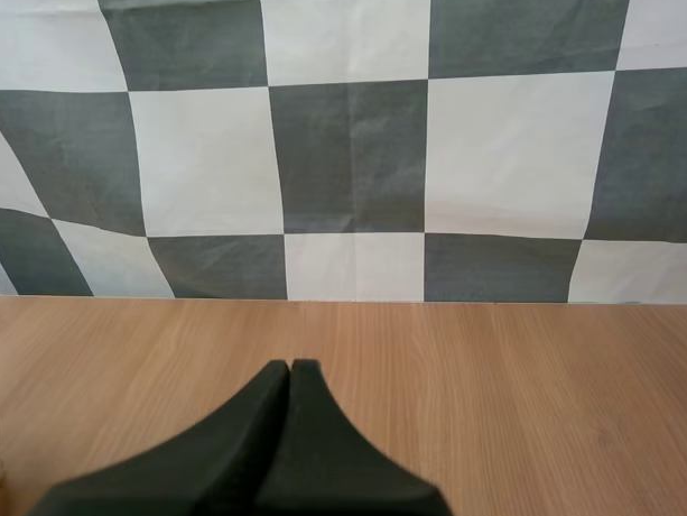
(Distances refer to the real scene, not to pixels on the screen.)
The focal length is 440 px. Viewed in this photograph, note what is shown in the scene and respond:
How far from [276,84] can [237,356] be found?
26.5cm

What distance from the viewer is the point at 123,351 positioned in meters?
0.430

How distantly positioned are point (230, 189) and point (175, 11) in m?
0.174

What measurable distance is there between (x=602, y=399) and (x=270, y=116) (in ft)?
1.307

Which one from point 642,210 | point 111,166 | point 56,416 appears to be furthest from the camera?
point 111,166

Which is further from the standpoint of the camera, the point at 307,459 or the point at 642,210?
the point at 642,210

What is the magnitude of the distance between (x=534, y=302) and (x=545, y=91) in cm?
22.1

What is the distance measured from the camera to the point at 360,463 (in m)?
0.064

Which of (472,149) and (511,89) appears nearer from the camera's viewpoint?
(511,89)

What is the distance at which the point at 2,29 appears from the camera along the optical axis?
422mm

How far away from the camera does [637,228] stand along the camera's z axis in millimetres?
419

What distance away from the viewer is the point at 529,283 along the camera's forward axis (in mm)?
470

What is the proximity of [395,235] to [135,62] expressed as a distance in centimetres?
31.6

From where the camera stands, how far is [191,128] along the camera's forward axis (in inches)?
17.67

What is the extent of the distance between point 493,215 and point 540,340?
13.2 cm

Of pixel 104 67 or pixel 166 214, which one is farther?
pixel 166 214

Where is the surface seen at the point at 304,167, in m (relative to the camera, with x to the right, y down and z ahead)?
(-0.041, -0.094, 0.453)

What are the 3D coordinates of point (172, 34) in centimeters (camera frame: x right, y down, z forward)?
(-16.3, -21.3, 41.0)

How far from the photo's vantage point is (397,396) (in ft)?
1.236

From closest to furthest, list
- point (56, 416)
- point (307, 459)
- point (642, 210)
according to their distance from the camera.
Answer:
point (307, 459), point (56, 416), point (642, 210)

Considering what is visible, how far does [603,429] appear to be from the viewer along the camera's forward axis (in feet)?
1.127

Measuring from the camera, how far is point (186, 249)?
19.89 inches

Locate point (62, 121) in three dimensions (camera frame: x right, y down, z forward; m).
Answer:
(-0.302, -0.146, 0.460)
